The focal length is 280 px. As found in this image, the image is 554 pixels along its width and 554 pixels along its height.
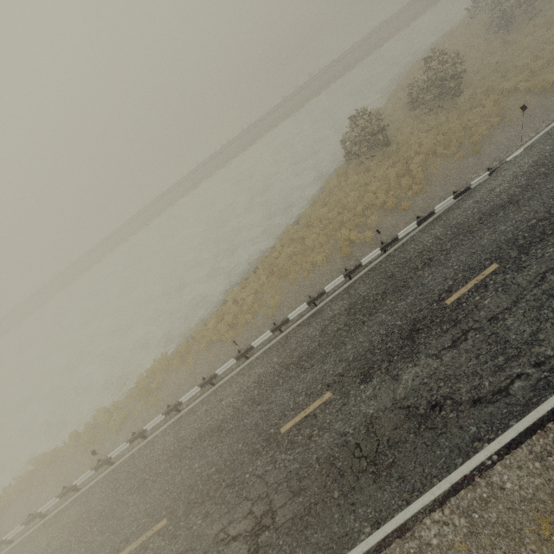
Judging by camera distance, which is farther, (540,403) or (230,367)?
(230,367)

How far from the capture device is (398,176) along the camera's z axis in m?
16.0

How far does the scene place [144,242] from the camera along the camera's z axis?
110 ft

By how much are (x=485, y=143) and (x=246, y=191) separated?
18.8 meters

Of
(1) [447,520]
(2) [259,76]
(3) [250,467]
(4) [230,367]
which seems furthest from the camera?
(2) [259,76]

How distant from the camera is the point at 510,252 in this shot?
32.1 ft

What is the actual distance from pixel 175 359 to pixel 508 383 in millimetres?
14122

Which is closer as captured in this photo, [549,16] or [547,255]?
[547,255]

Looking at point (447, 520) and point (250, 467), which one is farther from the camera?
point (250, 467)

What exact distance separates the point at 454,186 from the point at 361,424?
1178 centimetres

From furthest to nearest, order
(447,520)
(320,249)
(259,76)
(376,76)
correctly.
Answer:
1. (259,76)
2. (376,76)
3. (320,249)
4. (447,520)

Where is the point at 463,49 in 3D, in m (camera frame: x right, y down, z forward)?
(14.51, -17.68, 21.55)

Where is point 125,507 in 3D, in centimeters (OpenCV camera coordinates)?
(-605, 919, 1103)

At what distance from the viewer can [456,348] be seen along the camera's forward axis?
28.7 feet

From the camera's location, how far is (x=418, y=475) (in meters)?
7.38

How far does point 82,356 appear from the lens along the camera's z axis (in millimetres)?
22812

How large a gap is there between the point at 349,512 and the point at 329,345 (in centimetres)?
506

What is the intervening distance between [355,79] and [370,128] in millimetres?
19183

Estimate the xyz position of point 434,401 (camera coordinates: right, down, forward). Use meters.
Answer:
(4.64, 3.67, 8.19)

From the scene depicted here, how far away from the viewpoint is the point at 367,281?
39.9ft

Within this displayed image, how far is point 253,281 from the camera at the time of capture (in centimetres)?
1667
